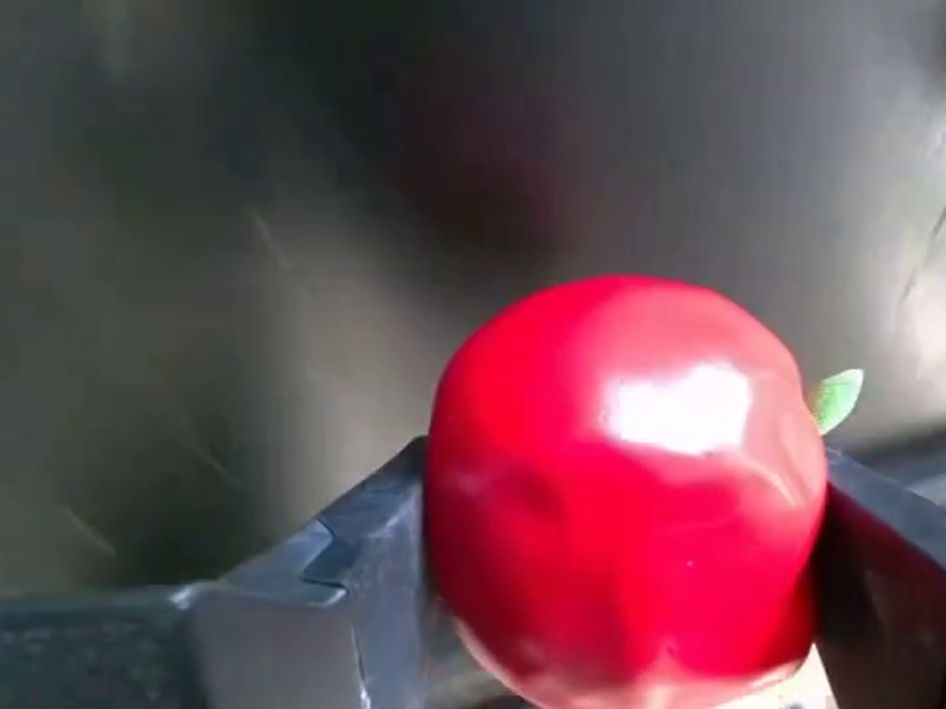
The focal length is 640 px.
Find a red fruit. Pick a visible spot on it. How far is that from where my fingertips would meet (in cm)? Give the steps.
Where the fingertips would meet: at (628, 466), depth ≈ 10.9 cm
Red fruit: at (621, 490), depth ≈ 7.4 cm
Ahead = object depth − fingertip depth = 7.4 − 10.9 = -3.5 cm
Right of the fingertips ≈ -0.4 cm
Down from the fingertips ≈ -0.3 cm
Total distance = √(ahead² + right² + down²) = √((-3.5)² + (-0.4)² + (-0.3)²) = 3.5 cm
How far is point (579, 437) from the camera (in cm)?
7.5
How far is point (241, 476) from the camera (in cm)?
15.6
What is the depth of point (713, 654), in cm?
7.9
